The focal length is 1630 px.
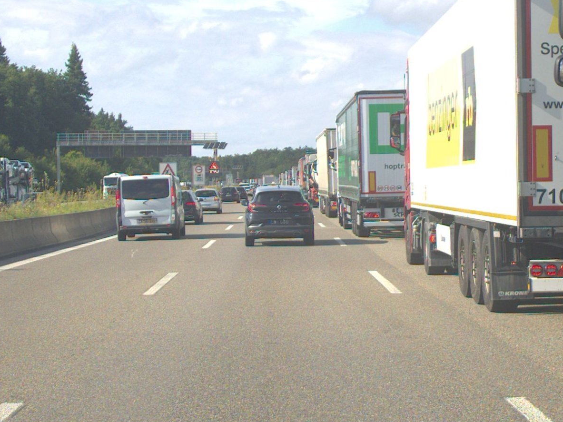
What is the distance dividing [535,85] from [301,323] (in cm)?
375

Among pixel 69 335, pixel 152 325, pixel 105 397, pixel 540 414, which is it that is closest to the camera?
pixel 540 414

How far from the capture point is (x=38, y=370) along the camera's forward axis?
13.6 m

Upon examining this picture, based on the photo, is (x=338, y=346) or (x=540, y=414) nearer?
(x=540, y=414)

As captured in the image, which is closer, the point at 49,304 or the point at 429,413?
the point at 429,413

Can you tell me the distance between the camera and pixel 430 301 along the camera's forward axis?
21272mm

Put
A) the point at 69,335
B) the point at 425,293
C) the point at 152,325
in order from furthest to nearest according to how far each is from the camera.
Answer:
1. the point at 425,293
2. the point at 152,325
3. the point at 69,335

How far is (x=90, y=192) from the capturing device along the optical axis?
2313 inches

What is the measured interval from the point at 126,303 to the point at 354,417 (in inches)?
421

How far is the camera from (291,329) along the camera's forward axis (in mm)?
17312

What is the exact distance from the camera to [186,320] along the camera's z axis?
731 inches

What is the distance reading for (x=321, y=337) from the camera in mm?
16358

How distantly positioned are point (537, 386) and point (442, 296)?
9.74 metres

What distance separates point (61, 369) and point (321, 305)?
291 inches

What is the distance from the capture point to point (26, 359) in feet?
47.8

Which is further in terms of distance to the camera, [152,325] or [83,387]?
[152,325]

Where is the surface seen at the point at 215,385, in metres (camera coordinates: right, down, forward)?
(-0.50, 1.33, 12.47)

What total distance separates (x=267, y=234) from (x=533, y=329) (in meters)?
24.8

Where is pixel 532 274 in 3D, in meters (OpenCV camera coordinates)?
(2.54, 0.64, 16.47)

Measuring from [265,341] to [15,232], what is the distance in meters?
25.5

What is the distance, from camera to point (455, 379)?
12.9 m

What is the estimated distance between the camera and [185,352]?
1496 centimetres

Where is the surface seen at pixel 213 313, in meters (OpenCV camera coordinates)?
(-0.82, 1.22, 19.54)
